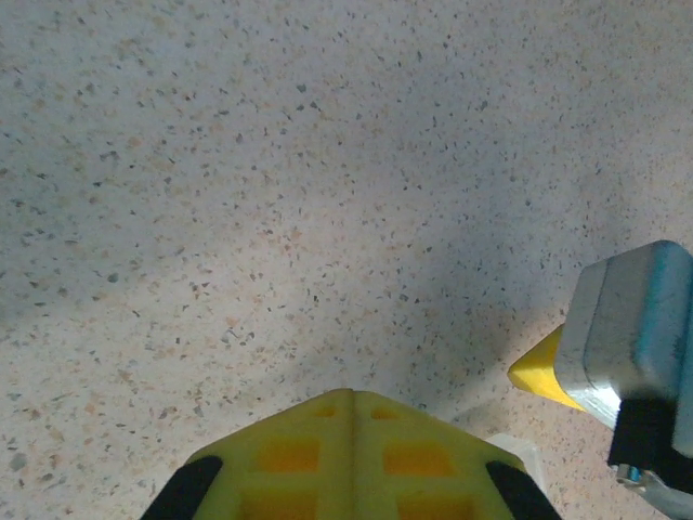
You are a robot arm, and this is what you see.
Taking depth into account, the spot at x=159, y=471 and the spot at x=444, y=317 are 0.138 m apart.
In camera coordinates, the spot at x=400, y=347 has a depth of 0.197 m.
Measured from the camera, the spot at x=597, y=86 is 0.284 m away.
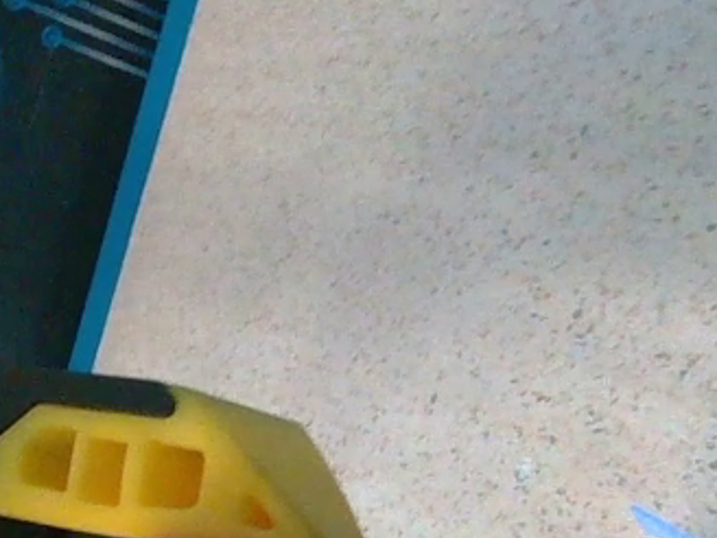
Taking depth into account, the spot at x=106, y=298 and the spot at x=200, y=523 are 0.667 m apart.
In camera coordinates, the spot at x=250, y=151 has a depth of 0.614 m.
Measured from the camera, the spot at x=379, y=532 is 0.428 m away.
